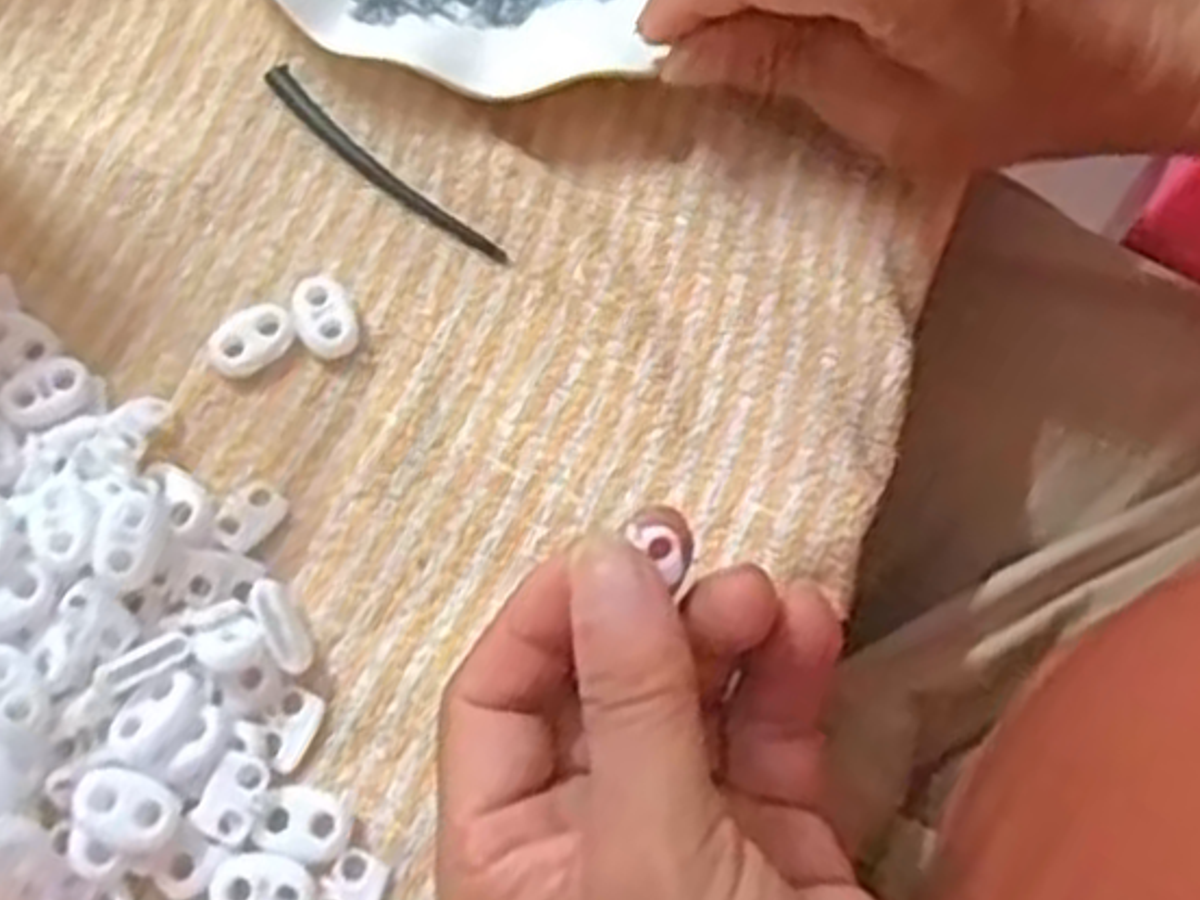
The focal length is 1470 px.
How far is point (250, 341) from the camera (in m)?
0.371
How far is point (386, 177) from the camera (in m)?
0.395
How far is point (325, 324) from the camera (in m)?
0.374
